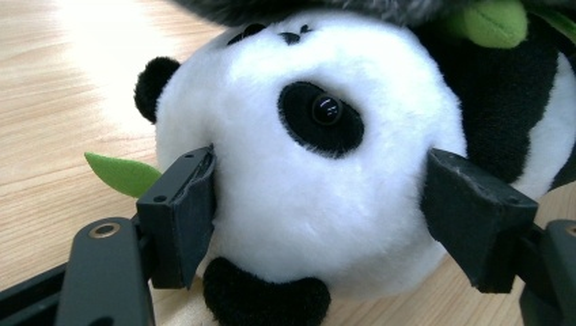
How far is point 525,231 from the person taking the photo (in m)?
0.06

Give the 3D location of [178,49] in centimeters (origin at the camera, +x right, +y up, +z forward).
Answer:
(-9.8, 10.2, 26.2)

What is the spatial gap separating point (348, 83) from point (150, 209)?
0.227ft

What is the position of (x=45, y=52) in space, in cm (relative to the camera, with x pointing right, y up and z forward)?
(-19.0, 8.7, 22.8)

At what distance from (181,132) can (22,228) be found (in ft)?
0.32

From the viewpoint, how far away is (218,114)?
10.1cm

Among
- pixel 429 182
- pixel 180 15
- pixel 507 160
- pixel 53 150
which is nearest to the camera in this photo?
pixel 429 182

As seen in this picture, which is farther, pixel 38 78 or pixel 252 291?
pixel 38 78

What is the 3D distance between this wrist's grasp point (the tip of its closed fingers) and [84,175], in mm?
132

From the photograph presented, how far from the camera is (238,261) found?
0.09 m

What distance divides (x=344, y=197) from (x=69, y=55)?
0.25 m

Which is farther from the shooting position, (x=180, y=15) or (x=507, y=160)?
(x=180, y=15)

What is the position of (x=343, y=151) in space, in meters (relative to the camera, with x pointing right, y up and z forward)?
(0.018, 0.004, 0.097)

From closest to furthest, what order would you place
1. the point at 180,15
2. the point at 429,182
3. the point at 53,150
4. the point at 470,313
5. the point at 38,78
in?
1. the point at 429,182
2. the point at 470,313
3. the point at 53,150
4. the point at 38,78
5. the point at 180,15

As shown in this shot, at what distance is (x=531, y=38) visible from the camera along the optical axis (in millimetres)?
103

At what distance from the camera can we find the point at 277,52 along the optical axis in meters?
0.10

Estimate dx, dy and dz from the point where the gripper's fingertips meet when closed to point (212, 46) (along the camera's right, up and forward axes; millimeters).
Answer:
(-40, 54, 4)

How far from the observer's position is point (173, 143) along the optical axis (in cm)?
10.7

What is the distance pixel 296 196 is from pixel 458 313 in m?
0.12

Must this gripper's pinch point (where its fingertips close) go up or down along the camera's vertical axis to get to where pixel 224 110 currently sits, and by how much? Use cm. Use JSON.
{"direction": "up", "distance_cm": 2.5}

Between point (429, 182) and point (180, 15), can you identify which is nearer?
point (429, 182)

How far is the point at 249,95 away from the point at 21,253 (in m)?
0.13

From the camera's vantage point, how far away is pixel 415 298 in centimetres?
14.9

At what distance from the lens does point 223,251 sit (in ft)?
0.30

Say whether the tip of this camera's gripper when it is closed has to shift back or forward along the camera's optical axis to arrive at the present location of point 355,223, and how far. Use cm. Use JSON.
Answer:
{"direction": "back", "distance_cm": 2.0}

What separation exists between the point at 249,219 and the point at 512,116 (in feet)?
0.32

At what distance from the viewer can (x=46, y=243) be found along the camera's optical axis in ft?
0.45
